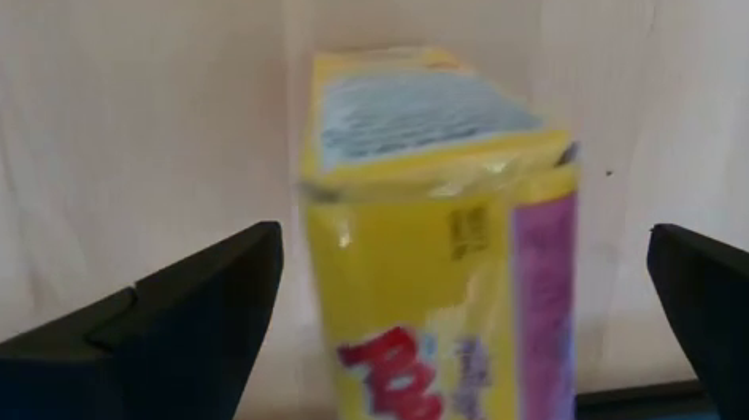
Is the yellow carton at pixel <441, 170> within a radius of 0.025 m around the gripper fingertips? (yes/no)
No.
